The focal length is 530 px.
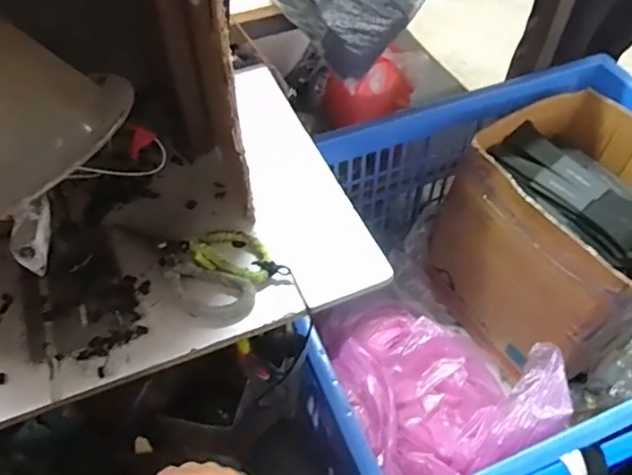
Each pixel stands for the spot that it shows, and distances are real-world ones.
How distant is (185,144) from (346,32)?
26.6 centimetres

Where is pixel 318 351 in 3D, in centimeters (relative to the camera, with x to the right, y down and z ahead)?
(0.3, 15.4, 71.7)

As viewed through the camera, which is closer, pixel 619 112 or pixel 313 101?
pixel 619 112

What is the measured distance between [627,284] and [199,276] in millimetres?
636

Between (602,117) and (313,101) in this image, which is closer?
(602,117)

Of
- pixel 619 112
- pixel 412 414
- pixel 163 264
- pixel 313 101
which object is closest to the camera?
pixel 163 264

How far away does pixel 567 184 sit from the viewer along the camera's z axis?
0.95 m

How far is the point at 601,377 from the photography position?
1153mm

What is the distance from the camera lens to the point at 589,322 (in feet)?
2.85

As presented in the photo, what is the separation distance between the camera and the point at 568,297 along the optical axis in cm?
88.1

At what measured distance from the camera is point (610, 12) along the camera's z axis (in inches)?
43.03

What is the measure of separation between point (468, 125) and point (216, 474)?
864 millimetres

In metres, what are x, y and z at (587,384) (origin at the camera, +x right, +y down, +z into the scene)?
(0.592, 0.321, 1.157)

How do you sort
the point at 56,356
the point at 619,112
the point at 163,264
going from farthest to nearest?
the point at 619,112, the point at 163,264, the point at 56,356

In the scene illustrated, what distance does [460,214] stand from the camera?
3.523 ft

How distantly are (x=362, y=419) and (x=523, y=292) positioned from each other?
0.41 metres

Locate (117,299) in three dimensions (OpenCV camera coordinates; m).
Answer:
(-0.197, 0.062, 0.528)

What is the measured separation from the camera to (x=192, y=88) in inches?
23.33

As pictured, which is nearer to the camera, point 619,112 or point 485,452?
point 485,452

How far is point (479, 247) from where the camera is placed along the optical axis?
1.04 metres

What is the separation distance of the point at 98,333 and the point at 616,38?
1229 mm

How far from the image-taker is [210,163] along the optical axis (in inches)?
25.28

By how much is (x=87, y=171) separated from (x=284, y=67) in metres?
0.76
